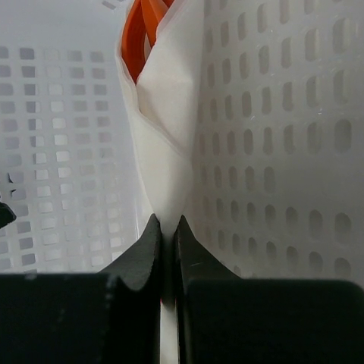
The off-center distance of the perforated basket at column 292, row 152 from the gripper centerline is 5.0 centimeters right.
